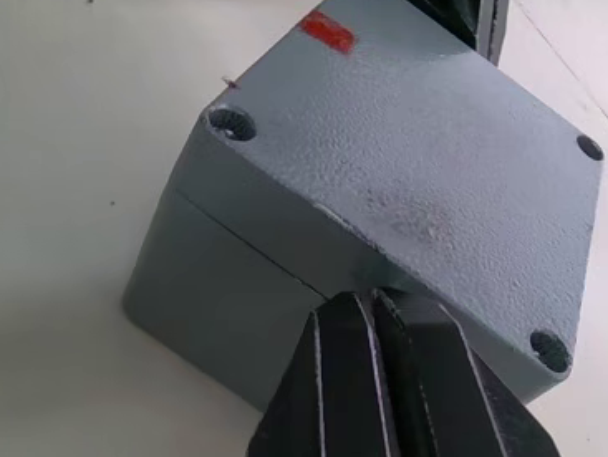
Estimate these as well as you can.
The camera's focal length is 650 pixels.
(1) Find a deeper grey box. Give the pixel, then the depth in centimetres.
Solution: (x=201, y=275), 11.5 cm
